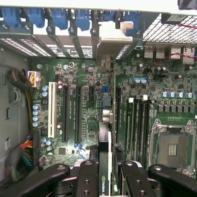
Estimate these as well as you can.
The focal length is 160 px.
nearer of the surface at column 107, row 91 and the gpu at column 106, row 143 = gpu at column 106, row 143
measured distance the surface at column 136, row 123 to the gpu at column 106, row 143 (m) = 0.142
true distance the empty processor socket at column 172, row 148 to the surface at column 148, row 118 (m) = 0.068
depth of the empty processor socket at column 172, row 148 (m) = 0.265
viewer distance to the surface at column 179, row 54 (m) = 0.231
